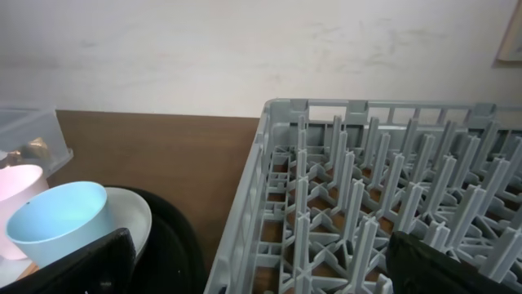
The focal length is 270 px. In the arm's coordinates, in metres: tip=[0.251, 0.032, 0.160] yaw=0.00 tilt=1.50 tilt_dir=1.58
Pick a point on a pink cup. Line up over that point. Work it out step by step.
Pink cup: pixel (22, 179)
Spot straight below the gripper: below the image
Offset right in the image ≈ -0.265 m
Offset up in the image ≈ 0.166 m
Image right, in the arm's axes = (cos(yaw), sin(yaw)) = (cos(0.00), sin(0.00)) = (1.000, 0.000)
Image up, in the arm's axes = (-sin(yaw), cos(yaw)) = (0.000, 1.000)
Move = offset right × image right + offset up × image up = -0.265 × (1.000, 0.000) + 0.166 × (0.000, 1.000) = (-0.265, 0.166) m
New position = tip + move = (0.251, 0.032) + (-0.265, 0.166) = (-0.014, 0.198) m
Length of the move = √((-0.265)² + 0.166²) = 0.313 m
Lined up before moving (within 0.02 m)? 0.313 ≥ 0.02, so no
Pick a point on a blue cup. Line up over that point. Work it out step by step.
Blue cup: pixel (62, 220)
Spot straight below the gripper: below the image
Offset right in the image ≈ -0.207 m
Offset up in the image ≈ 0.130 m
Image right, in the arm's axes = (cos(yaw), sin(yaw)) = (cos(0.00), sin(0.00)) = (1.000, 0.000)
Image up, in the arm's axes = (-sin(yaw), cos(yaw)) = (0.000, 1.000)
Move = offset right × image right + offset up × image up = -0.207 × (1.000, 0.000) + 0.130 × (0.000, 1.000) = (-0.207, 0.130) m
New position = tip + move = (0.251, 0.032) + (-0.207, 0.130) = (0.044, 0.162) m
Length of the move = √((-0.207)² + 0.130²) = 0.244 m
Lined up before moving (within 0.02 m)? 0.244 ≥ 0.02, so no
